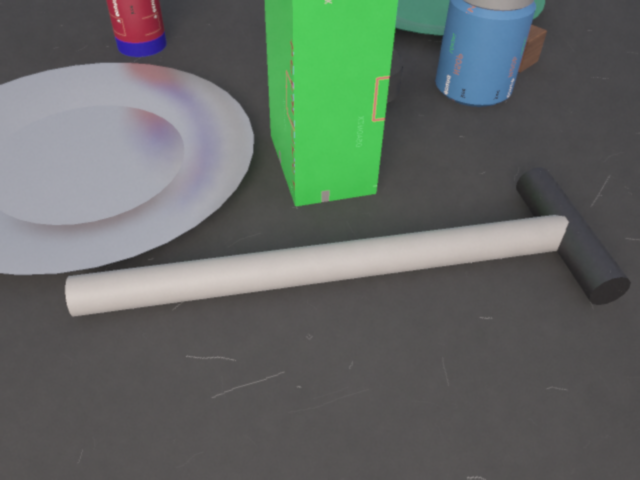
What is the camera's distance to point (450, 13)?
507 millimetres

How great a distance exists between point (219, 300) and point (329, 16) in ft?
0.609

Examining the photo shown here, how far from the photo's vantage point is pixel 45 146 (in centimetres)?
48.3

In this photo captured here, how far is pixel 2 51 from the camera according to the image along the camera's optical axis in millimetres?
600

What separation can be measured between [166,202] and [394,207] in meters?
0.168

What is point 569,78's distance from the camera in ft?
1.917

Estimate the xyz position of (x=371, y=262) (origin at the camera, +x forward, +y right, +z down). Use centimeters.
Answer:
(37.7, 3.3, 1.4)

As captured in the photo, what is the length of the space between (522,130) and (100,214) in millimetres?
357

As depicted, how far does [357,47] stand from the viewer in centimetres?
36.3

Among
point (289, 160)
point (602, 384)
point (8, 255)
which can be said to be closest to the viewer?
point (602, 384)

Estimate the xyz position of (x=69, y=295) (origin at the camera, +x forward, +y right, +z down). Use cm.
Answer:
(35.0, -14.8, 3.3)

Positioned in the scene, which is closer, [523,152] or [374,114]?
[374,114]

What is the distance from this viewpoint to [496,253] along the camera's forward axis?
0.393 m

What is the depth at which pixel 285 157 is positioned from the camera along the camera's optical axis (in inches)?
17.69

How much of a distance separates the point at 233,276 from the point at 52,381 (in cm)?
11.7

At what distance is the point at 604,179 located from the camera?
473 millimetres

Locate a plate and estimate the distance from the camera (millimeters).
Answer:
(111, 162), 470 millimeters

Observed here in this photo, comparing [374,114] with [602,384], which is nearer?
[602,384]
